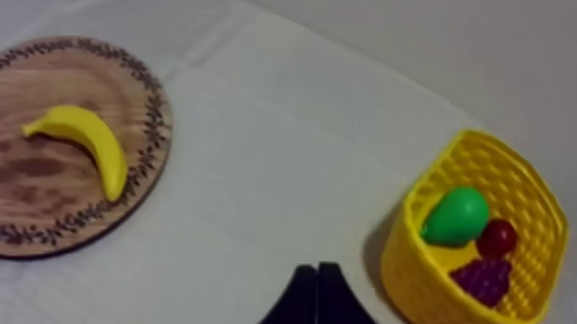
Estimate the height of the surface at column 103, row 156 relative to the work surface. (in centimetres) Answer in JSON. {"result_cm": 3.1}
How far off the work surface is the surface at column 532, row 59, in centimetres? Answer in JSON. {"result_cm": 13.1}
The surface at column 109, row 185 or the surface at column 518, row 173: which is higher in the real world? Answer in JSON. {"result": "surface at column 518, row 173"}
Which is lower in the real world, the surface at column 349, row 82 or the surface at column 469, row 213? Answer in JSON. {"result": "surface at column 349, row 82"}
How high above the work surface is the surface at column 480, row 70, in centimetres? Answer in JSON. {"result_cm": 6.9}
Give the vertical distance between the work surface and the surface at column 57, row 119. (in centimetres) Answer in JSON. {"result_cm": 2.8}
